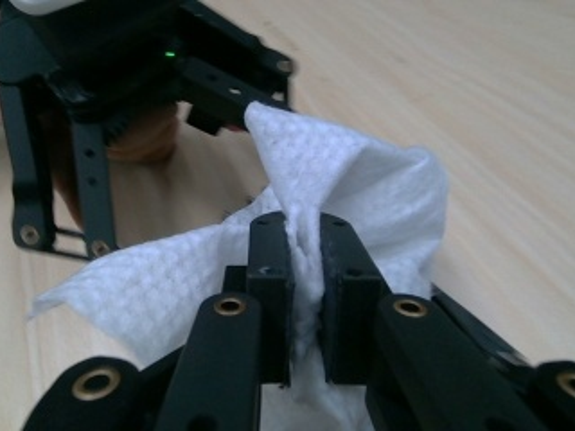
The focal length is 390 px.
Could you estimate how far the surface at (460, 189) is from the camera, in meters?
0.203 meters or so.
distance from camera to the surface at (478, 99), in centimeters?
The depth is 25.1 centimeters.
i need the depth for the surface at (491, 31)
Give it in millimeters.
Around 303 millimeters.
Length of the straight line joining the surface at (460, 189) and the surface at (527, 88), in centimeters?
They're about 10.5 centimeters apart.
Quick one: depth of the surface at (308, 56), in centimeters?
Around 29.3 centimeters.
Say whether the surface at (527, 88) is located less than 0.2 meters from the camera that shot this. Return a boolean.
False
